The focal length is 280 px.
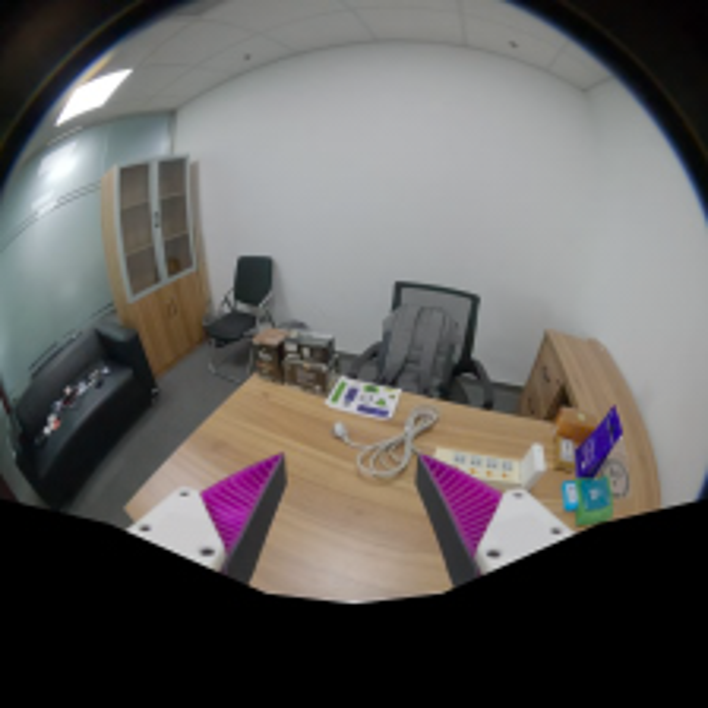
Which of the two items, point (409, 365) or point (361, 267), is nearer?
point (409, 365)

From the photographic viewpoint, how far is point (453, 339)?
1169mm

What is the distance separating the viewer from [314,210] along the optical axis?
5.460ft

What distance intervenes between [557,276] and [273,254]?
79.30 inches

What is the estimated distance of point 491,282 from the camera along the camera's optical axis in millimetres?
1560

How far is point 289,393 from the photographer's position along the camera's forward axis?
82.1 cm

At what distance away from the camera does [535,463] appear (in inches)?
18.08

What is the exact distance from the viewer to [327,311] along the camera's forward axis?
2.052m

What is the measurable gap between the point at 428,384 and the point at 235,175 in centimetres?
199.4

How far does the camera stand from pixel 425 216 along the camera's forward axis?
1.484 metres

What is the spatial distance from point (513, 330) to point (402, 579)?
5.630ft

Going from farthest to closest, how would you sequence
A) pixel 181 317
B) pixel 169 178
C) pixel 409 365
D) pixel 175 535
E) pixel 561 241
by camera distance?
pixel 181 317 → pixel 169 178 → pixel 561 241 → pixel 409 365 → pixel 175 535

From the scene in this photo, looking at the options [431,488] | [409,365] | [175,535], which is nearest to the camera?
[175,535]

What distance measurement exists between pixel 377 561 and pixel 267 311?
6.304ft

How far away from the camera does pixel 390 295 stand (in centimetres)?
183.1

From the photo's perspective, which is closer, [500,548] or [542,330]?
[500,548]

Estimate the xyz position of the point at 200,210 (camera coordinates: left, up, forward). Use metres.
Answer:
(1.327, 1.234, 1.875)

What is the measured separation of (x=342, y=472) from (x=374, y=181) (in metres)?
1.586

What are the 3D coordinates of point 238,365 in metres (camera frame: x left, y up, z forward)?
(0.951, -0.098, 2.137)

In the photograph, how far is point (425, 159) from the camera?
1.290 metres

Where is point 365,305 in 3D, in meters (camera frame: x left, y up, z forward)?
(-0.075, 0.338, 1.924)

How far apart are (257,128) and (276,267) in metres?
1.150
